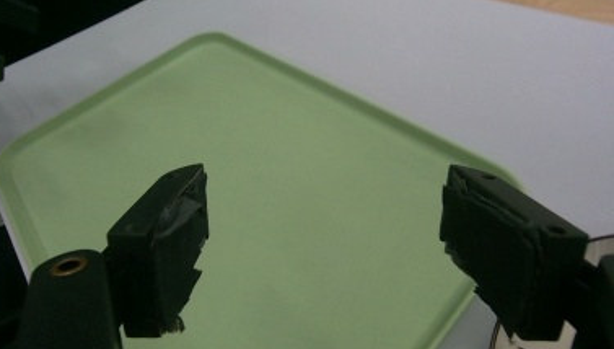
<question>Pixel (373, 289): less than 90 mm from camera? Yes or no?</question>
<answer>no</answer>
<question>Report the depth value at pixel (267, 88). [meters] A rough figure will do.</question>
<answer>0.34 m</answer>
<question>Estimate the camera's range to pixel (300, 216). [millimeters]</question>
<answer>248 mm</answer>
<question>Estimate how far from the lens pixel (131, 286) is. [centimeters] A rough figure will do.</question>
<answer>7 cm</answer>
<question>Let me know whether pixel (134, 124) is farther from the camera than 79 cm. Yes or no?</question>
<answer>no</answer>
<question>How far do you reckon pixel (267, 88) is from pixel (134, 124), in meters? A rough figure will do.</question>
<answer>0.13 m</answer>
